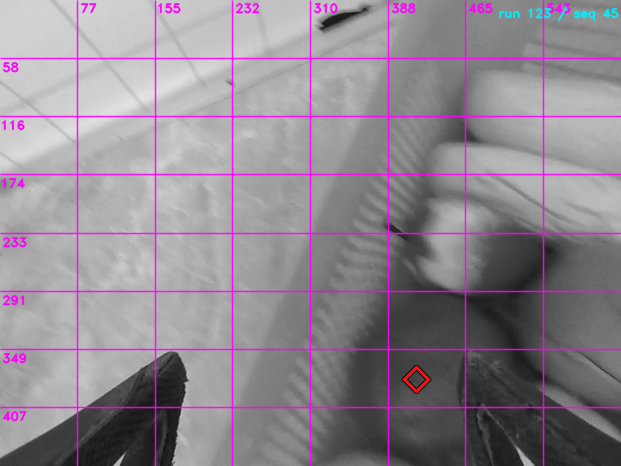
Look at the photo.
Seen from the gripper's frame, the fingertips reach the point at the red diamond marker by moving 2in to the right, 2in down and 2in forward.
